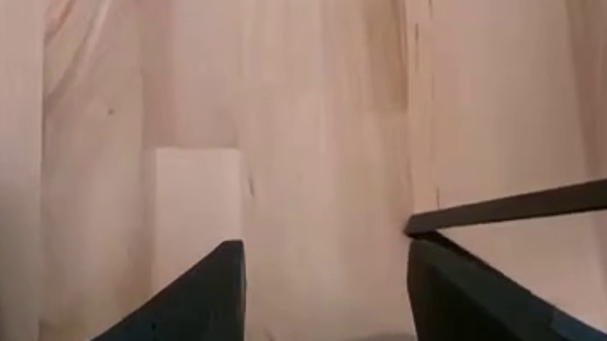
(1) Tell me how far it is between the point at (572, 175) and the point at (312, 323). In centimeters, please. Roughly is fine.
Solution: 18 centimeters
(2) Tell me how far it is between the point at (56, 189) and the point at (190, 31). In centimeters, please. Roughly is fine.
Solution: 10 centimeters
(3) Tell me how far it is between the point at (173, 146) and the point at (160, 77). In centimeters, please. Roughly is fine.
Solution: 4 centimeters
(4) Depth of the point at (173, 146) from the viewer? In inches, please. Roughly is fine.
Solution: 10 inches
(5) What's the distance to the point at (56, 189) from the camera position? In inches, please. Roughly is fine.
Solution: 10 inches
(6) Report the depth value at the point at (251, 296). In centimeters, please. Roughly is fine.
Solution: 26 centimeters
